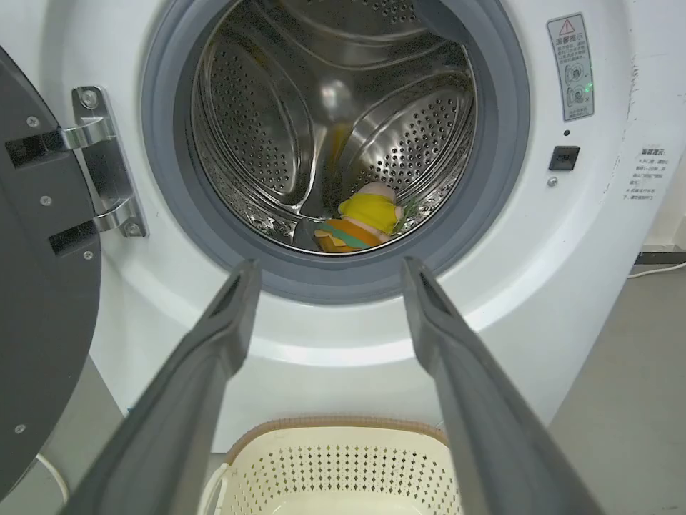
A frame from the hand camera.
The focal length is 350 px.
Input: Which sits closer to the camera, the surface at (168, 179) or the surface at (524, 326), in this frame? Answer in a sentence.
Output: It's the surface at (168, 179).
Input: Which sits closer to the camera, the surface at (43, 249) or the surface at (392, 396), in this frame? Answer in a sentence.
Output: It's the surface at (43, 249).
Input: Which sits closer to the camera, the surface at (82, 211) or the surface at (36, 101), in this frame? Answer in a sentence.
Output: It's the surface at (36, 101).
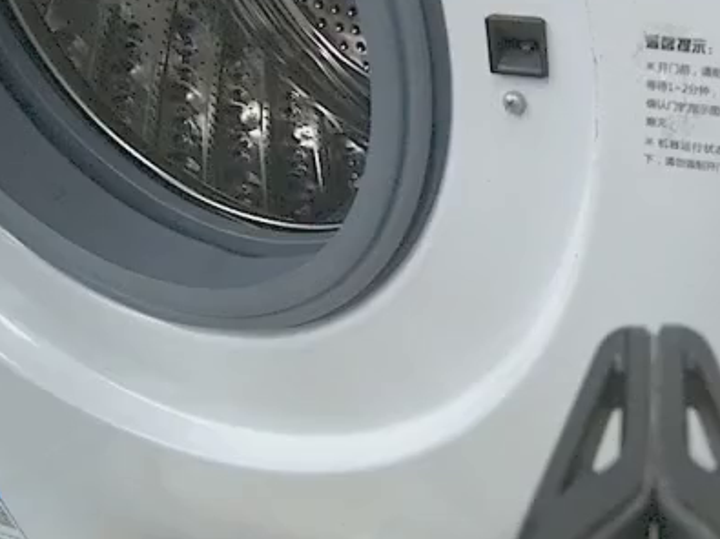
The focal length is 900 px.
Input: Which sits closer to the camera, the surface at (483, 468) or the surface at (607, 50), in this frame? Answer in a sentence.
Output: It's the surface at (607, 50).
Input: Which sits closer to the camera, the surface at (456, 115) or the surface at (126, 325), in this frame? Answer in a sentence.
Output: It's the surface at (456, 115).
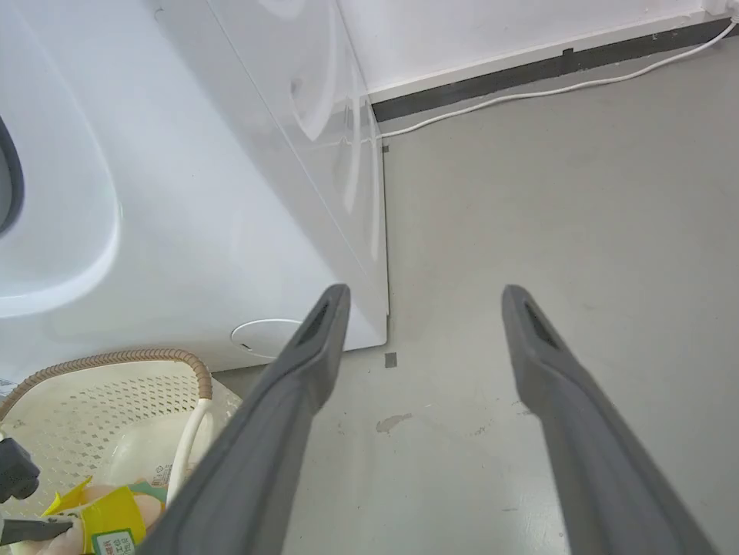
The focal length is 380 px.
Input: Which sits closer to the camera, the surface at (108, 153) or the surface at (379, 523), in this frame? Answer in a sentence.
Output: It's the surface at (108, 153).
Input: Which sits closer to the camera, the surface at (114, 401) or the surface at (463, 142), in this frame? Answer in a sentence.
Output: It's the surface at (114, 401).
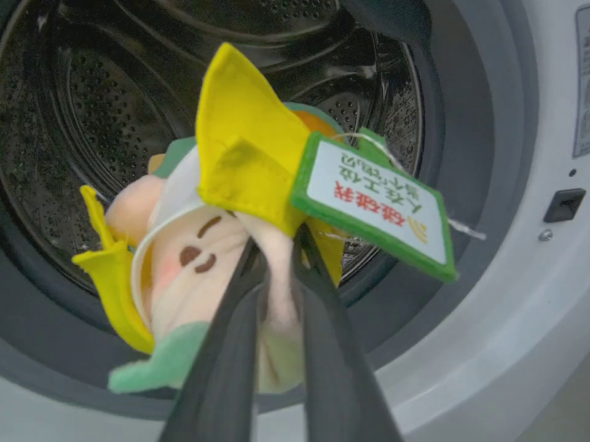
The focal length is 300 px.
Input: Which sits closer to the camera, the surface at (586, 35) or the surface at (30, 295), in this frame? Answer in a sentence.
Output: It's the surface at (586, 35).
Input: Which sits closer to the camera, the surface at (585, 291) or the surface at (450, 412), in this frame? Answer in a sentence.
Output: It's the surface at (585, 291).
